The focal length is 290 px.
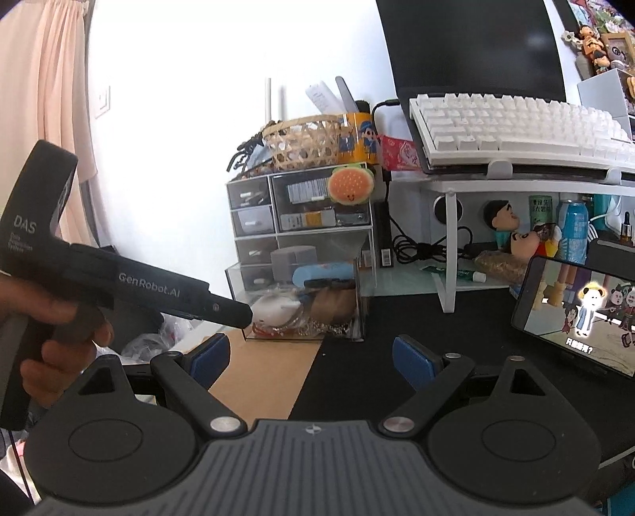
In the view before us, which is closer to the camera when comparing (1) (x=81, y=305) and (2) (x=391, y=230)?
(1) (x=81, y=305)

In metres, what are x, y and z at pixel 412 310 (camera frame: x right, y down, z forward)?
(0.119, 0.052, 0.342)

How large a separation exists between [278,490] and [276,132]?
408 millimetres

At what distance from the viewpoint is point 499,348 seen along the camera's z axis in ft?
0.75

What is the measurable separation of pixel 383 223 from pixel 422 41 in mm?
335

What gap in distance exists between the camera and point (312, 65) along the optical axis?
0.48m

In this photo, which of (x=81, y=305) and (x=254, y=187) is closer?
(x=81, y=305)

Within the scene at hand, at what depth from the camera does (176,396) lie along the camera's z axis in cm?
6.4

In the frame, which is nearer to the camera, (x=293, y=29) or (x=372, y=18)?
(x=372, y=18)

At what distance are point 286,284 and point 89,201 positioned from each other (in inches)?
33.26

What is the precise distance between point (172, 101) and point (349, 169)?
0.53 metres

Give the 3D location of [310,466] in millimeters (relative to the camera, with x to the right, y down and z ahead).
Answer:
(-1, 35, 44)

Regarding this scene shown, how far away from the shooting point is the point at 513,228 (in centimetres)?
42.9

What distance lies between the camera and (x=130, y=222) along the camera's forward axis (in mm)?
717

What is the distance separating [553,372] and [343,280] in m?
0.22

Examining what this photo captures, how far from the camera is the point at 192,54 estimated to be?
525 millimetres

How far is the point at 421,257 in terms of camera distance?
502 mm

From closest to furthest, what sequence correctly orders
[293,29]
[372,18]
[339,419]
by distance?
[339,419] → [372,18] → [293,29]

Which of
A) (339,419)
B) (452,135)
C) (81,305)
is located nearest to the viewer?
(81,305)

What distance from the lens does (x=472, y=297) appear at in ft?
1.12

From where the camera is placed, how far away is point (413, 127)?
338mm

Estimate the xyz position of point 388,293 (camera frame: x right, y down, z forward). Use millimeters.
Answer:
(106, 36, 407)

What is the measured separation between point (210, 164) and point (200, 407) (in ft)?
2.09
